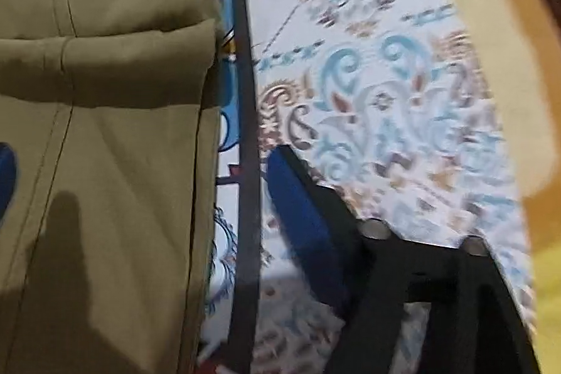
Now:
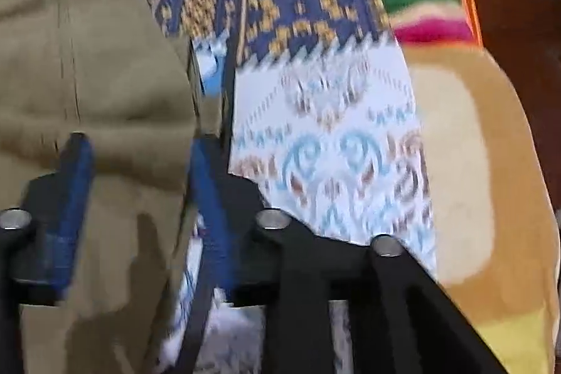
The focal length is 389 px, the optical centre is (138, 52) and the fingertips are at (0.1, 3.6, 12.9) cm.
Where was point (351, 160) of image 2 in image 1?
[396, 66]
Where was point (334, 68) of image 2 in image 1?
out of view
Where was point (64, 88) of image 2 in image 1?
[58, 14]
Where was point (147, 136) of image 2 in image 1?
[157, 43]
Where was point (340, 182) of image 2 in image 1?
[389, 92]
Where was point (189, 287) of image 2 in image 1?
[228, 241]
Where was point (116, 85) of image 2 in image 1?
[115, 1]
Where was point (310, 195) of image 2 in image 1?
[359, 109]
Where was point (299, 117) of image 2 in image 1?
[326, 28]
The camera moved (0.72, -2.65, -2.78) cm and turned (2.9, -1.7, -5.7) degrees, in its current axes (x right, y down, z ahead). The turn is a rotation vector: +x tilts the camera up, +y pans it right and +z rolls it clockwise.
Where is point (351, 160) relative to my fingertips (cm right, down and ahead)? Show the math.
In image 1: (396, 66)
Lens distortion: too large to triangulate
Depth: about 15.3 cm
Right of the camera: about 9.7 cm
Down from the camera: about 4.9 cm
From the fingertips = (right, down, depth) - fingertips = (9.7, 4.9, 15.3) - (0.1, 3.6, 12.9) = (9.6, 1.3, 2.4) cm
Between the fingers? no
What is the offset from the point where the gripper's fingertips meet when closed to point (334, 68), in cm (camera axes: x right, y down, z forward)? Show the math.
In image 1: out of view, so can't triangulate
Depth: about 18.9 cm
Right of the camera: about 10.4 cm
Down from the camera: about 0.9 cm
From the fingertips = (right, down, depth) - fingertips = (10.4, 0.9, 18.9) - (0.1, 3.6, 12.9) = (10.3, -2.7, 6.0) cm
Between the fingers? no
